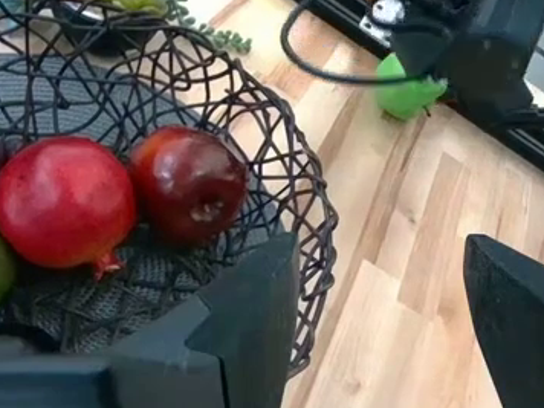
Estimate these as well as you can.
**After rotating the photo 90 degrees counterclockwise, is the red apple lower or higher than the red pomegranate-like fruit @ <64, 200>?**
Higher.

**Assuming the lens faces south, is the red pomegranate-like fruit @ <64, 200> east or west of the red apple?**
East.

